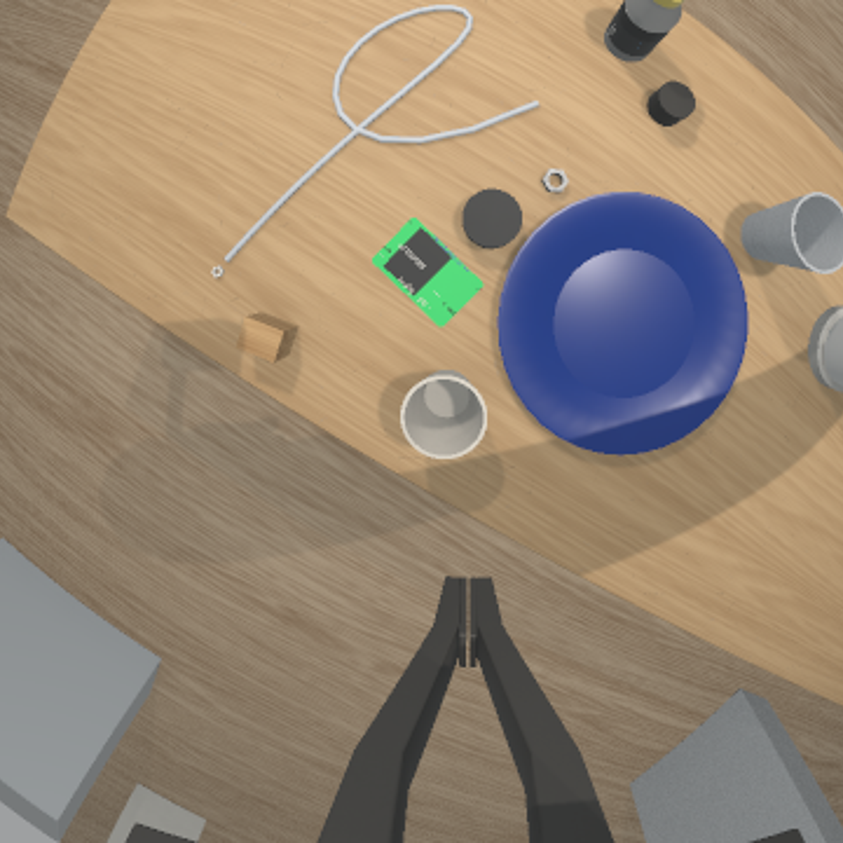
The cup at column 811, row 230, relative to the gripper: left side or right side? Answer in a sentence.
To grasp the cup at column 811, row 230, the jaws have to slide right.

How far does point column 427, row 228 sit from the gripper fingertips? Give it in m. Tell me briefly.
Straight-line range from the fingertips to point column 427, row 228: 0.351m.

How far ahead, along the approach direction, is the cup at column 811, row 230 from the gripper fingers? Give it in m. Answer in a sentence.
The gripper's remaining advance to be level with the cup at column 811, row 230 is 0.274m.

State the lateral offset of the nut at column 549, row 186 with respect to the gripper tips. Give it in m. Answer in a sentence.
To be in line with the nut at column 549, row 186, the fingertips should slide 0.067m to the right.

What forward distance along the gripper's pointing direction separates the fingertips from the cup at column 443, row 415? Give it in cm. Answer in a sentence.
The approach depth from the fingertips to the cup at column 443, row 415 is about 32.1cm.

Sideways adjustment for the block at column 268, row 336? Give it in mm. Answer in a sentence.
Measured left/right from the fingertips, the block at column 268, row 336 sits 168mm to the left.

